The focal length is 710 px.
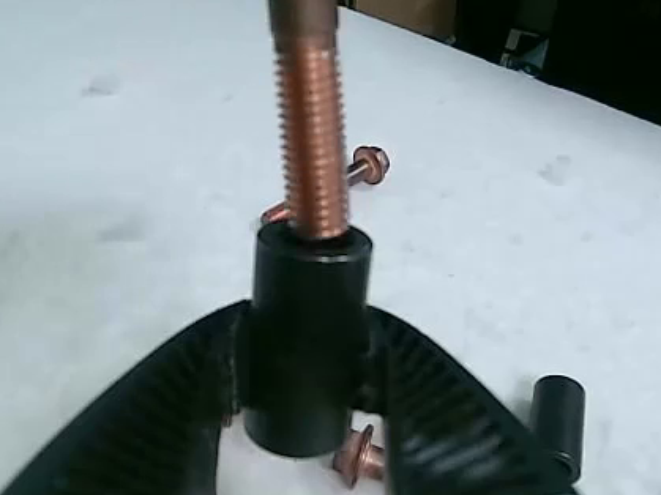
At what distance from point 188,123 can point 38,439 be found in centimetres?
17.9

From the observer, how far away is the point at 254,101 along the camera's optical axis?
37.4 centimetres

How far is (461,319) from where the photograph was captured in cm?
27.4

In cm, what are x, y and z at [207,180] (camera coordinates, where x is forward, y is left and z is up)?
(32.1, 5.6, 3.0)

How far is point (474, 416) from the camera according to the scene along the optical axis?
0.329 ft

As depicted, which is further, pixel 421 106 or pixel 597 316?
pixel 421 106

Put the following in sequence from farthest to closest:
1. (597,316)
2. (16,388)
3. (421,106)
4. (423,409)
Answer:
(421,106) > (597,316) > (16,388) > (423,409)

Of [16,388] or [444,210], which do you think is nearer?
[16,388]

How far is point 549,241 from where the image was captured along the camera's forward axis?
0.312m

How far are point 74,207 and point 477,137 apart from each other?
0.656ft

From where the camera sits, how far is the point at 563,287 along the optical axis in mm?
292

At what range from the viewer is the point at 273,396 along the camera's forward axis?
123 mm

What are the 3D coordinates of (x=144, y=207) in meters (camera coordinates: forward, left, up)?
(0.303, 0.079, 0.017)

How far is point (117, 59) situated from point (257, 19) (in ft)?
0.330

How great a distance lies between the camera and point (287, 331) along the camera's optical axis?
4.62 inches

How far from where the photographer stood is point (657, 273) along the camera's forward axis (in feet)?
0.996

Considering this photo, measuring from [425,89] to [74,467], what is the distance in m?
0.345

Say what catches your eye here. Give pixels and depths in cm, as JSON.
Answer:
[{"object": "black sleeve", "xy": [308, 338], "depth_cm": 11.7}]
